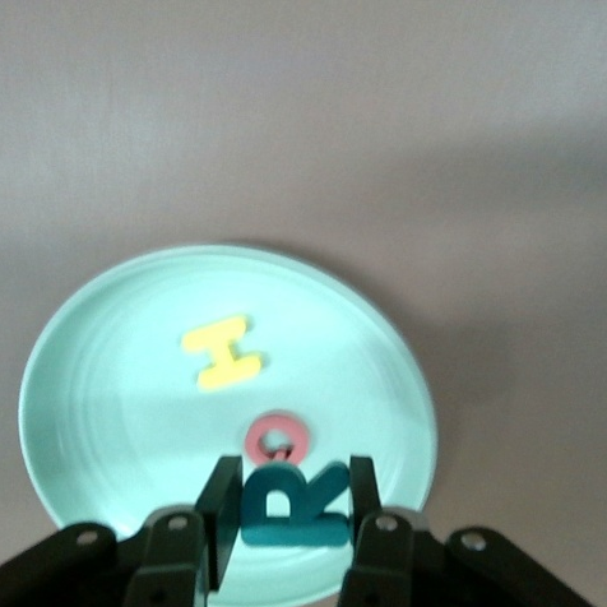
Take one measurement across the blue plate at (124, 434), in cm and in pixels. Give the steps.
True span ≈ 18.4 cm
Edge pixels: (20, 405), (415, 366)
Apparent span = sqrt((415 - 20)^2 + (405 - 366)^2) = 397 px
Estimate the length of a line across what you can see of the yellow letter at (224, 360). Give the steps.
True span ≈ 3.1 cm
Edge pixels: (210, 324), (233, 383)
Apparent span = sqrt((233 - 210)^2 + (383 - 324)^2) = 63 px
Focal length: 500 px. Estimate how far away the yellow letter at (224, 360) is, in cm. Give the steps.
Depth = focal length * true span / apparent span = 500 * 3.1 / 63 = 24.6 cm
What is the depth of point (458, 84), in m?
0.21
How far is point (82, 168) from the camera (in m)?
0.23
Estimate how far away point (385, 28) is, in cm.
20.5
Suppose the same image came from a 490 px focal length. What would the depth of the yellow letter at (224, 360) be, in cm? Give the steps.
Depth = focal length * true span / apparent span = 490 * 3.1 / 63 = 24.1 cm
